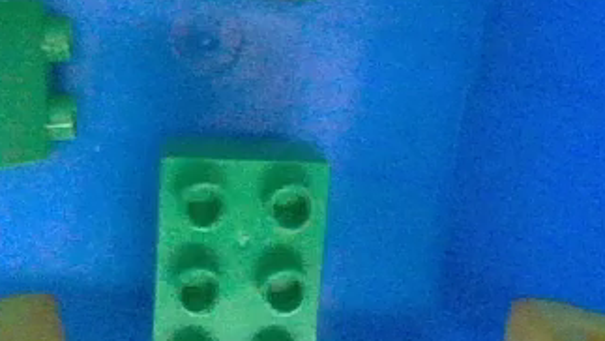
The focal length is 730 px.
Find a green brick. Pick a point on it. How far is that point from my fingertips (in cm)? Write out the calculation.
Where the fingertips would meet: at (281, 336), depth ≈ 9.3 cm
Green brick: at (240, 201), depth ≈ 13.7 cm
Ahead = object depth - fingertip depth = 13.7 - 9.3 = 4.4 cm
Right of the fingertips ≈ -0.7 cm
Down from the fingertips ≈ -0.9 cm
Straight-line distance = √(ahead² + right² + down²) = √(4.4² + (-0.7)² + (-0.9)²) = 4.5 cm
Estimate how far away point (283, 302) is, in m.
0.136
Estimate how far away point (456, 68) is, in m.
0.172
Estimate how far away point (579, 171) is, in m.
0.132
